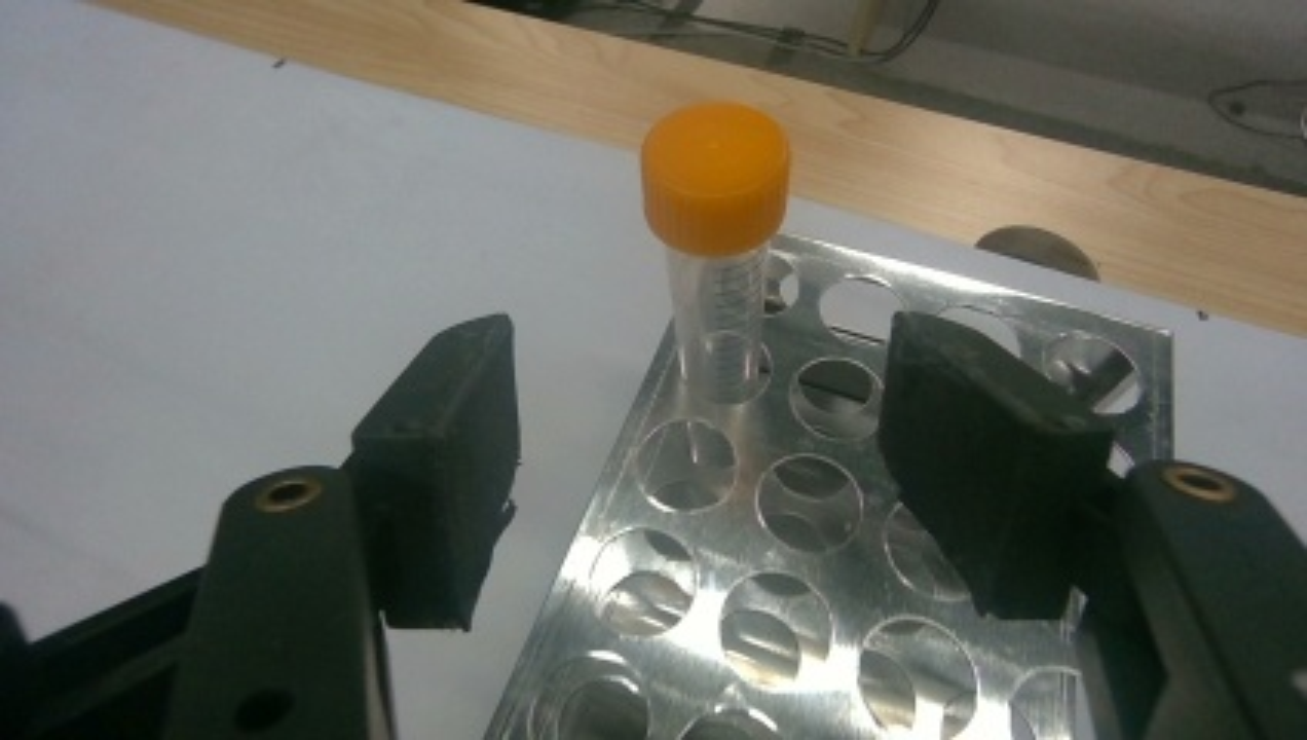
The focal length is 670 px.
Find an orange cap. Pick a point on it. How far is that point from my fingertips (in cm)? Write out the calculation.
Where the fingertips would meet: pixel (705, 408), depth ≈ 11.2 cm
Orange cap: pixel (713, 152), depth ≈ 9.2 cm
Ahead = object depth − fingertip depth = 9.2 − 11.2 = -2.0 cm
Right of the fingertips ≈ 0.0 cm
Down from the fingertips ≈ -3.6 cm
Distance = √(ahead² + right² + down²) = √((-2.0)² + 0.0² + (-3.6)²) = 4.1 cm
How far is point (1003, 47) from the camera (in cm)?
148.0
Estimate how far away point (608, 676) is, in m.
0.108
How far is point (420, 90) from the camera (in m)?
0.338
